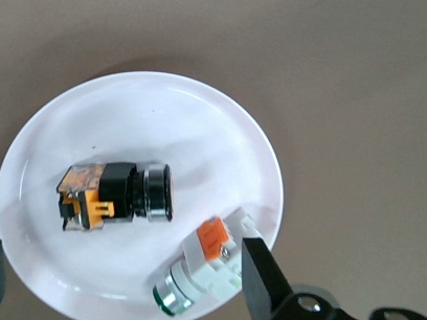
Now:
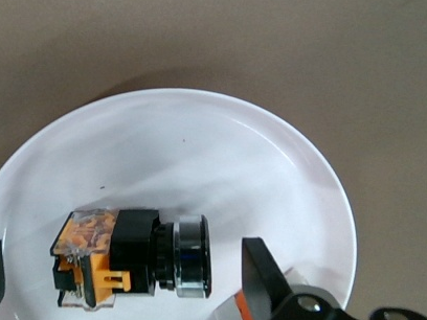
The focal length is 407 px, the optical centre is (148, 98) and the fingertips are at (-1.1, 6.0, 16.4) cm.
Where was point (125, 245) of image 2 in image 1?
[110, 185]
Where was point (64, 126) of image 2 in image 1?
[64, 100]
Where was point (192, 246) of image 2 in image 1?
[157, 185]
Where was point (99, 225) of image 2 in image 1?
[91, 173]
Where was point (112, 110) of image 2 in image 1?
[99, 89]
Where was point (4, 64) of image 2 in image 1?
[19, 56]
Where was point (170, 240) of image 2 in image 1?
[141, 180]
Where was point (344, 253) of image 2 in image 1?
[276, 194]
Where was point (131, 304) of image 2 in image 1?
[115, 227]
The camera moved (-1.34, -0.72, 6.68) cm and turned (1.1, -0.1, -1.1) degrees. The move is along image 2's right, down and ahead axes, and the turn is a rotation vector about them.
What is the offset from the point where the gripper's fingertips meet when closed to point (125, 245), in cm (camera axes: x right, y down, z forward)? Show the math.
Same point in image 1: (110, 185)
Lens distortion: small
Corrected for the turn = (110, 185) rotated by (-1.1, 0.1, 1.1) degrees = (109, 192)
Disparity in y = 192 - 245 = -53 px
Pixels from centre = 192 - 98 = 94 px
Depth = (focal length * move down - pixels from centre * move ahead) / disparity = (407 * (-0.72) - 94 * 6.68) / (-53) = (-293.04 - 627.92) / (-53) = -920.96 / (-53) = 17.4 cm
Right of the camera = (x - centre x) * depth / focal length = (125 - 148) * 17.4 / 407 = -1.0 cm
Down from the camera = (y - centre y) * depth / focal length = (245 - 98) * 17.4 / 407 = 6.3 cm
Offset = (right, down, depth) - fingertips = (-1.0, 6.3, 17.4) - (-1.1, 6.0, 16.4) = (0.1, 0.3, 1.0) cm
Between the fingers? maybe
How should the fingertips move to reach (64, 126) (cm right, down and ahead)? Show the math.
Same point in image 1: (64, 100)
Lens distortion: small
Corrected for the turn = (64, 100) rotated by (-1.1, 0.1, 1.1) degrees = (65, 106)
Disparity in y = 106 - 126 = -20 px
Pixels from centre = 106 - 98 = 8 px
Depth = (focal length * move down - pixels from centre * move ahead) / disparity = (407 * (-0.72) - 8 * 6.68) / (-20) = (-293.04 - 53.44) / (-20) = -346.48 / (-20) = 17.3 cm
Right of the camera = (x - centre x) * depth / focal length = (64 - 148) * 17.3 / 407 = -3.6 cm
Down from the camera = (y - centre y) * depth / focal length = (126 - 98) * 17.3 / 407 = 1.2 cm
Offset = (right, down, depth) - fingertips = (-3.6, 1.2, 17.3) - (-1.1, 6.0, 16.4) = (-2.5, -4.8, 0.9) cm
Between the fingers? no
